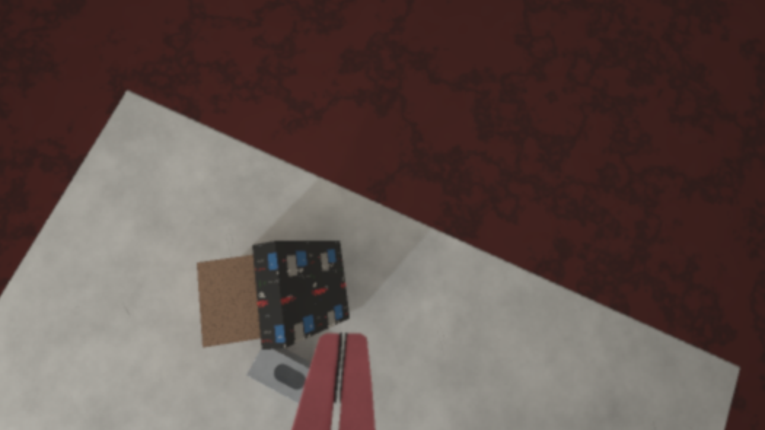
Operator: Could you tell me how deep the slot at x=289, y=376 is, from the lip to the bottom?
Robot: 0.7 in
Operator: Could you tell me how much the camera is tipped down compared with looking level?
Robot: 82°
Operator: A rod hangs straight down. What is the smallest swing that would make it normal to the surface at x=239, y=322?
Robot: 0°
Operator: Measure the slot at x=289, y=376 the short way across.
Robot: 0.7 in
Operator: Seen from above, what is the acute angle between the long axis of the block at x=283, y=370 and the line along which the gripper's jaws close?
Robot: 27°
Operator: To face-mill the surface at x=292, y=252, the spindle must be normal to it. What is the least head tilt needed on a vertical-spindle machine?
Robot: 66°
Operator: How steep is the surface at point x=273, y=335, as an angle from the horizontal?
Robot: 24°
